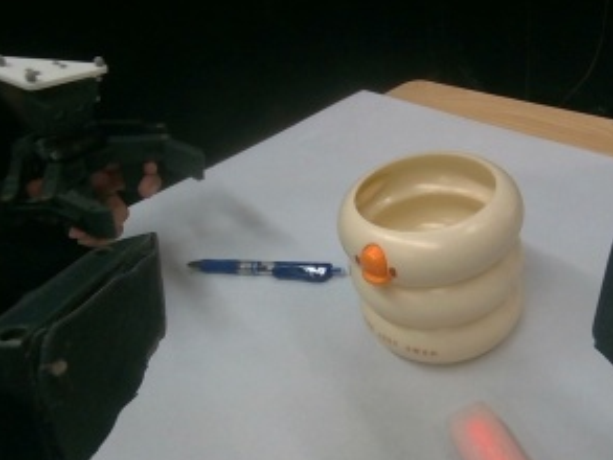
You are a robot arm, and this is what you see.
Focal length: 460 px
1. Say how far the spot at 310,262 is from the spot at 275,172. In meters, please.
0.179
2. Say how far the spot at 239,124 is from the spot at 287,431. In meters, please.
0.839
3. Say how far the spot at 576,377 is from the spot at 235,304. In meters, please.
0.242
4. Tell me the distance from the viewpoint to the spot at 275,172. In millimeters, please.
532
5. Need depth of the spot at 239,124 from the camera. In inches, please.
40.0
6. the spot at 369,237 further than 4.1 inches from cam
yes
